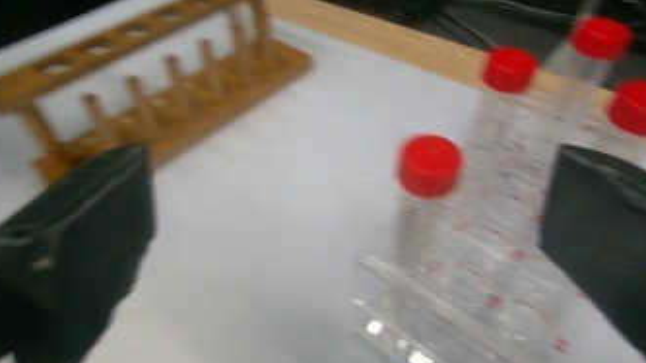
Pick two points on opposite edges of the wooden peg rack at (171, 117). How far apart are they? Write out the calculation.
Actual size ≈ 18.9 cm
Edges: (37, 139), (270, 32)
Size in the image = √((270 - 37)² + (139 - 32)²) = 256 px
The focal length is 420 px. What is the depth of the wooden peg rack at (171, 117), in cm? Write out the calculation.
Depth = focal length × actual size / size in the image = 420 × 18.9 / 256 = 31.0 cm
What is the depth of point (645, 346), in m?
0.07
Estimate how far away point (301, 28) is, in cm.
47.0
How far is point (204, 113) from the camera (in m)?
0.34
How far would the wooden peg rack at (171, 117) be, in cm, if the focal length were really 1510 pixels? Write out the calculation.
Depth = focal length × actual size / size in the image = 1510 × 18.9 / 256 = 111.5 cm
